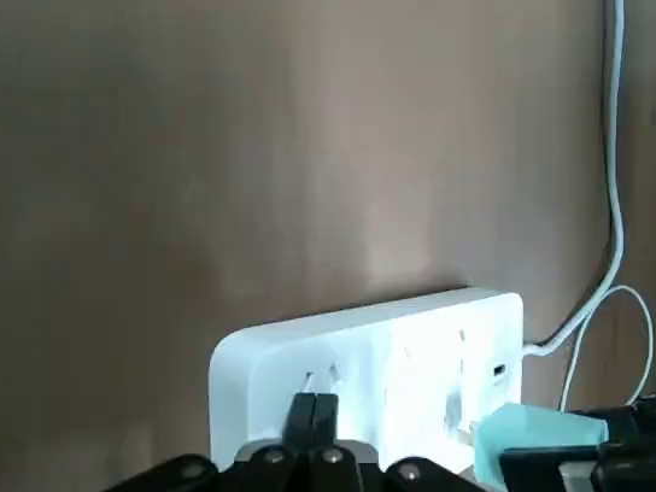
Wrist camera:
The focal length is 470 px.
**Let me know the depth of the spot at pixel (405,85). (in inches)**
9.0

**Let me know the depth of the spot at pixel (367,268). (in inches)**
8.5

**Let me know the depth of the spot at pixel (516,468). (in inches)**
7.5

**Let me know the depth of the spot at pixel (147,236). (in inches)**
5.8

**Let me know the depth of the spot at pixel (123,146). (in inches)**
5.6

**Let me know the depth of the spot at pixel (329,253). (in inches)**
7.9

